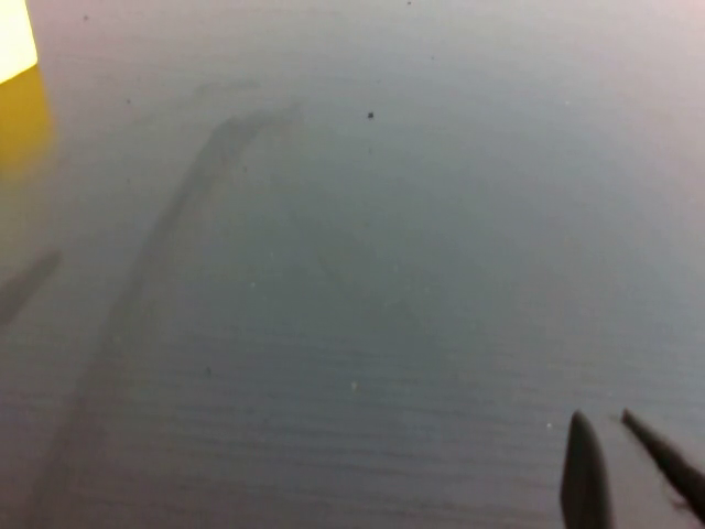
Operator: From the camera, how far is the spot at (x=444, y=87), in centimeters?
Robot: Roughly 25.3 cm
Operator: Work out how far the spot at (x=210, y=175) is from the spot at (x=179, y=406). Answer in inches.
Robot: Roughly 3.3 in
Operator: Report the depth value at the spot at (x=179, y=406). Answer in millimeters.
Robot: Roughly 139 mm
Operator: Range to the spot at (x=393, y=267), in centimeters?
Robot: Roughly 17.6 cm
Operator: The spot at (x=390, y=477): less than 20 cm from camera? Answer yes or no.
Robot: Yes
